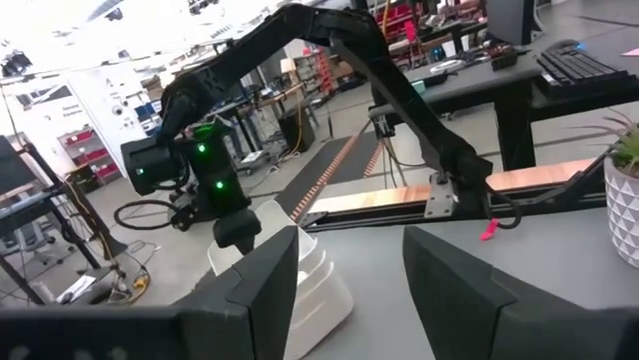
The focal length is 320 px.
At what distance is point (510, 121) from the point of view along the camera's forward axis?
0.902m

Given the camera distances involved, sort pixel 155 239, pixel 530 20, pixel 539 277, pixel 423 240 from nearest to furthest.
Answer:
pixel 423 240 → pixel 539 277 → pixel 530 20 → pixel 155 239

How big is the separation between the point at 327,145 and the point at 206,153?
4.017m

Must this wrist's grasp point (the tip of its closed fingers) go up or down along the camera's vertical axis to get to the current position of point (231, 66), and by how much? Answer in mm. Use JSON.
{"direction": "up", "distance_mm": 174}

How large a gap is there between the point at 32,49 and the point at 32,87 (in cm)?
46.7

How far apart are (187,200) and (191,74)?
0.176 meters

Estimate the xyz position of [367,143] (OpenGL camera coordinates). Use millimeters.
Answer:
(544, 470, -3862)

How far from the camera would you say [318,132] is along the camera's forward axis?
4945 millimetres

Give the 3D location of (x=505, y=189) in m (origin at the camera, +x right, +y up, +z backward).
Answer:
(0.355, -0.013, -0.621)

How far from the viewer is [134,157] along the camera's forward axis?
1.420ft

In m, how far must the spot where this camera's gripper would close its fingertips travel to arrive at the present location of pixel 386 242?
0.540

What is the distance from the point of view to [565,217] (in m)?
0.514

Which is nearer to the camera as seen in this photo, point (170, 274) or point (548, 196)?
point (548, 196)

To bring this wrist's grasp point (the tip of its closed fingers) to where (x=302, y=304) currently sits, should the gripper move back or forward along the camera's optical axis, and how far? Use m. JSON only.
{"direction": "forward", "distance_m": 0.308}

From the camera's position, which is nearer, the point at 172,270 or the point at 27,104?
the point at 172,270

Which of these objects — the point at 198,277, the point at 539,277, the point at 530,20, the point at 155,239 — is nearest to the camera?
the point at 539,277

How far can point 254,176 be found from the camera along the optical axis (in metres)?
4.297

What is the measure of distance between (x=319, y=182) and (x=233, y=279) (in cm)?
321.4

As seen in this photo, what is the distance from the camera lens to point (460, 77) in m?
0.995

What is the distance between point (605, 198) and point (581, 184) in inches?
1.48

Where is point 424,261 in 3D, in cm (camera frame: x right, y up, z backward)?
(2.8, -2.1, -8.8)

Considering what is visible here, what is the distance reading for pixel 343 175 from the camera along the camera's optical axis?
3.222 meters

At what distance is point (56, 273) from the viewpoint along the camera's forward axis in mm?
3270

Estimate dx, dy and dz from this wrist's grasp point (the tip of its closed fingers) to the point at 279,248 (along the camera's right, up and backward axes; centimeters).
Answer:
(-2.2, 0.2, 2.3)

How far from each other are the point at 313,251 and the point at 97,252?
3.639 meters

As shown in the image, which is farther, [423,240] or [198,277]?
[198,277]

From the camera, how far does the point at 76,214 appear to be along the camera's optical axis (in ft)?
9.848
